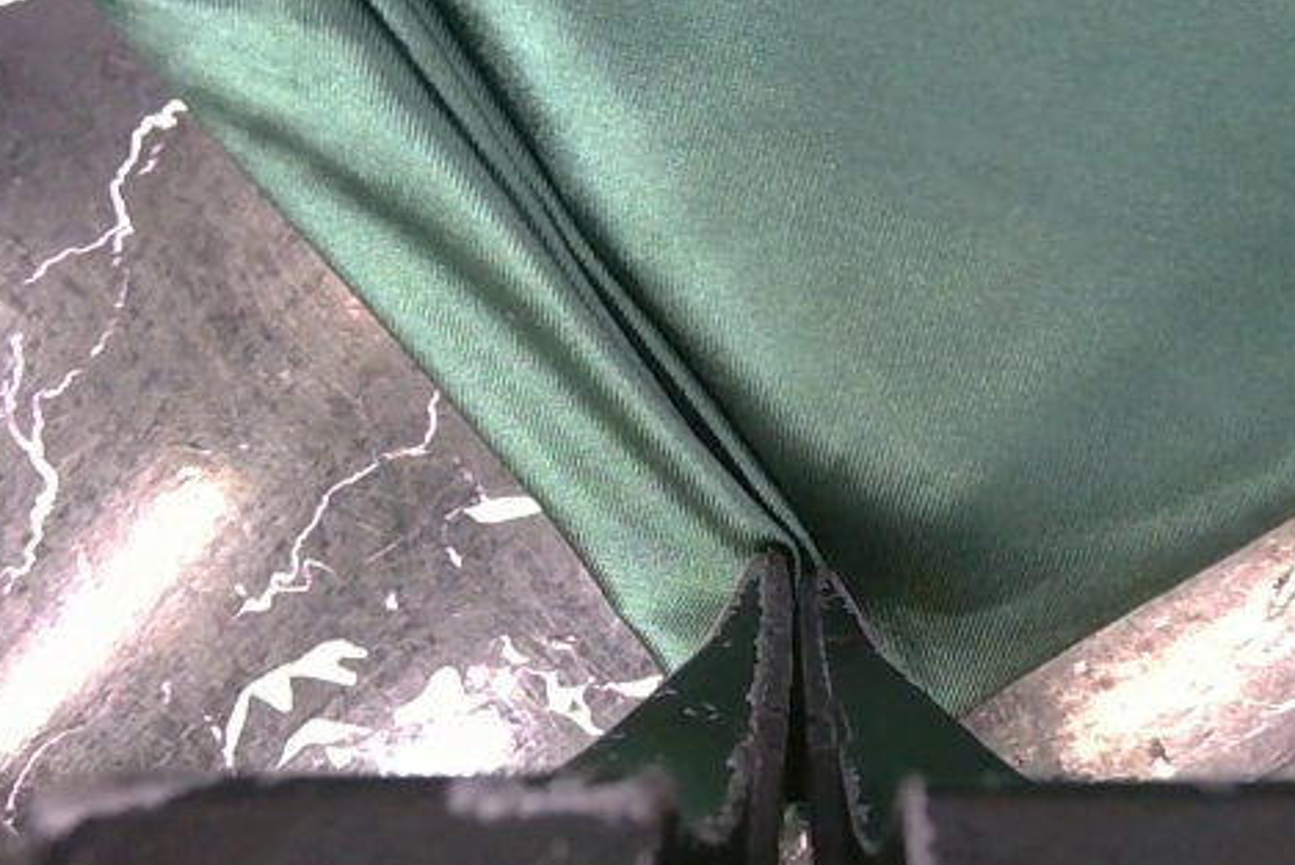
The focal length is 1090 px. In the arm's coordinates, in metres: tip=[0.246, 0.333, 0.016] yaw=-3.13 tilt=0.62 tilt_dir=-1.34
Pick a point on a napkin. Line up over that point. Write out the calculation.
Napkin: at (1020, 192)
Where the gripper would land: (800, 583)
Gap right in the picture ≈ 0.029 m
Gap up in the picture ≈ 0.054 m
Picture right, in the arm's axes = (cos(yaw), sin(yaw)) = (cos(-3.13), sin(-3.13)) = (-1.000, -0.012)
Picture up, in the arm's axes = (-sin(yaw), cos(yaw)) = (0.012, -1.000)
Move = gap right × picture right + gap up × picture up = 0.029 × (-1.000, -0.012) + 0.054 × (0.012, -1.000) = (-0.028, -0.054) m
Target = tip + move = (0.246, 0.333) + (-0.028, -0.054) = (0.218, 0.279) m
Length of the move = √((-0.028)² + (-0.054)²) = 0.061 m
Lined up to begin with (within 0.02 m)? 0.061 ≥ 0.02, so no
